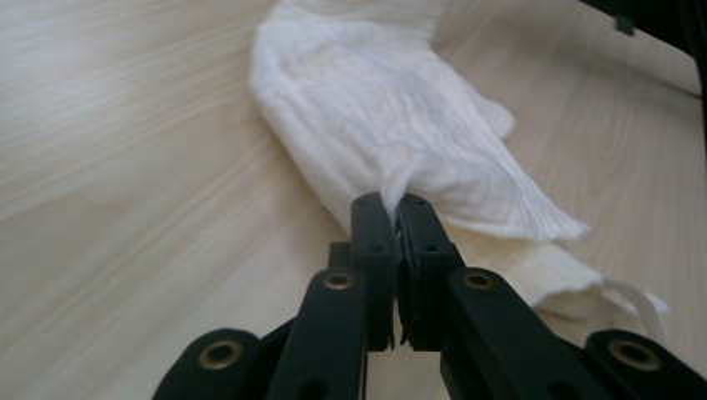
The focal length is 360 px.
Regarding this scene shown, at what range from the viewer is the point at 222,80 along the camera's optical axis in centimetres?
20.1

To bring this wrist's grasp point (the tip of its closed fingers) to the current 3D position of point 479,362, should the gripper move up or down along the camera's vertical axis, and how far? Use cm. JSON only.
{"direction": "down", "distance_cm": 1.8}

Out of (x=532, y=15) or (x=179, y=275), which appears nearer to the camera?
(x=179, y=275)

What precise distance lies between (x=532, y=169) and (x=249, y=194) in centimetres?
16.6

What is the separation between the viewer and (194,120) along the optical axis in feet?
0.586

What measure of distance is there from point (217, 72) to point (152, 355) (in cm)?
15.1

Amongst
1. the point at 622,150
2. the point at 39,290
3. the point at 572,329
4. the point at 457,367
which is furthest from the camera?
the point at 622,150

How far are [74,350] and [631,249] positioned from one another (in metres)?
0.256

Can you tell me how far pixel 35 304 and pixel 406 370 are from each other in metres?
0.128

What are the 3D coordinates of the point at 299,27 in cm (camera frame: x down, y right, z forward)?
(-10.0, -3.1, 20.8)

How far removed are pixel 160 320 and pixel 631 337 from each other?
131 millimetres

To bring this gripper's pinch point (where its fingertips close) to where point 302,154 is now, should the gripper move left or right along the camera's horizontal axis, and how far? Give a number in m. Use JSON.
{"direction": "left", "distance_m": 0.032}

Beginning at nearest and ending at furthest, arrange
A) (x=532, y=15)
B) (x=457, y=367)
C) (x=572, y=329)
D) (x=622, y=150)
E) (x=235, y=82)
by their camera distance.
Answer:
1. (x=457, y=367)
2. (x=572, y=329)
3. (x=235, y=82)
4. (x=622, y=150)
5. (x=532, y=15)

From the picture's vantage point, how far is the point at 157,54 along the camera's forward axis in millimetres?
202

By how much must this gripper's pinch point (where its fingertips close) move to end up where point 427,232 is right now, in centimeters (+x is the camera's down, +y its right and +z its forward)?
(0.0, 0.8, -2.9)

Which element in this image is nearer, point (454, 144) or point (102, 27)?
point (454, 144)

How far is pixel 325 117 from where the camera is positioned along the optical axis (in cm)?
16.6

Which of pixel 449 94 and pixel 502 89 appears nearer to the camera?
pixel 449 94

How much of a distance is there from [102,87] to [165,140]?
0.047 meters

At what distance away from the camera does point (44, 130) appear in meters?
0.156

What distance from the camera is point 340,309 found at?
6.3 centimetres

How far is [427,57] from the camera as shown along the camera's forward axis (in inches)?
9.48

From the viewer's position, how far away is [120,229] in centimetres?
13.9

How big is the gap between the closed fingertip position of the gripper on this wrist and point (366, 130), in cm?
6.2

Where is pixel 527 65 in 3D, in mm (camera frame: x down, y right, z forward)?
(-111, 143, 297)

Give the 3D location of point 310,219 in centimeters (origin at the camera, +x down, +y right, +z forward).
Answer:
(0.8, -1.9, 16.2)

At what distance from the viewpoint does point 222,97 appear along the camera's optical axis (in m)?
0.193
